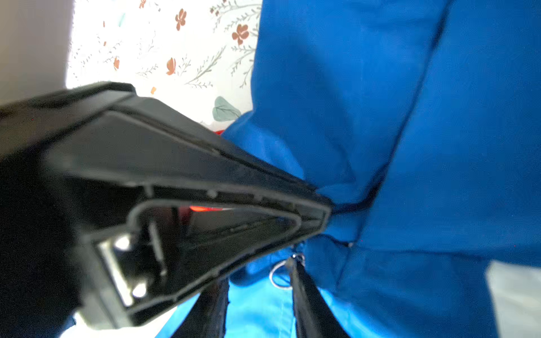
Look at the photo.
what move, relative to the hand itself, reaches the blue hood fabric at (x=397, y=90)
Say it as you would aloud.
Answer:
right six centimetres / up eight centimetres / forward two centimetres
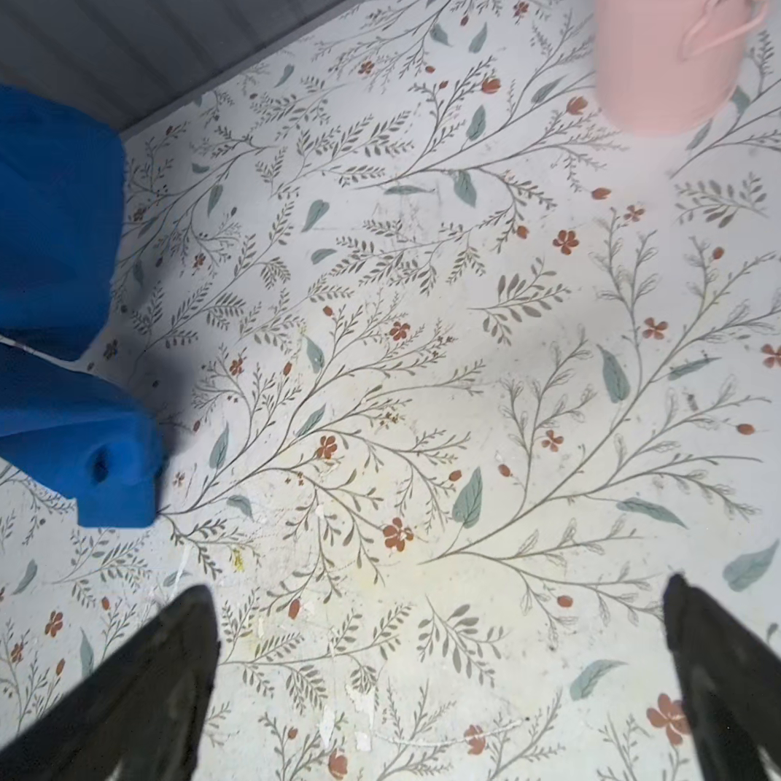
what move, relative to the hand itself, reaches the pink bucket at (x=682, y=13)
Say it as you would aloud.
Answer:
right twelve centimetres / up eleven centimetres / forward twenty-four centimetres
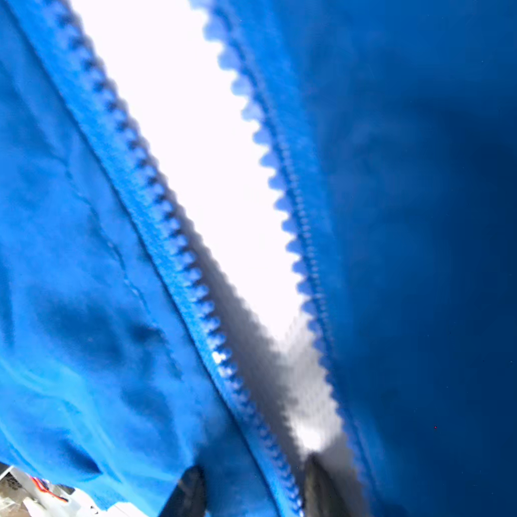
what move, relative to the hand itself, reaches the zipper teeth at (x=164, y=210)
Say it as you would aloud.
Answer:
left two centimetres / up seven centimetres / forward zero centimetres
